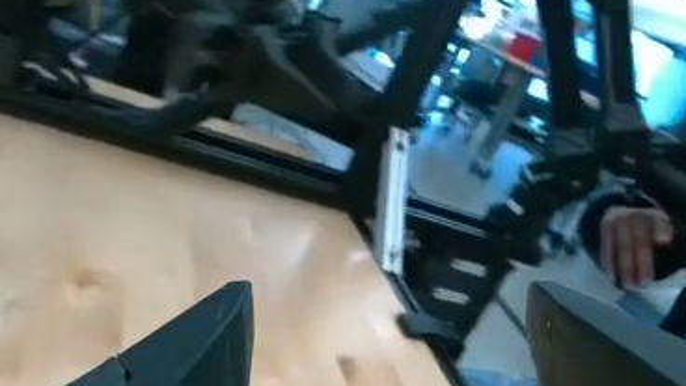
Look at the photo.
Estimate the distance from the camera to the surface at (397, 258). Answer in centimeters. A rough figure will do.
Somewhere near 58 cm.
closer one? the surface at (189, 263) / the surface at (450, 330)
The closer one is the surface at (189, 263).
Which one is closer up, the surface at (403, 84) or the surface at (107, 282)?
the surface at (107, 282)
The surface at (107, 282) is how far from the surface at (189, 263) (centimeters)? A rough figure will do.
roughly 7 cm
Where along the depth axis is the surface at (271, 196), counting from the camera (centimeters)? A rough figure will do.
Its depth is about 60 cm.
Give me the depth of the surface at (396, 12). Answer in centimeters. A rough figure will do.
Roughly 58 cm.
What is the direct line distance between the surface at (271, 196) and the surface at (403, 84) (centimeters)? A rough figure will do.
17 cm
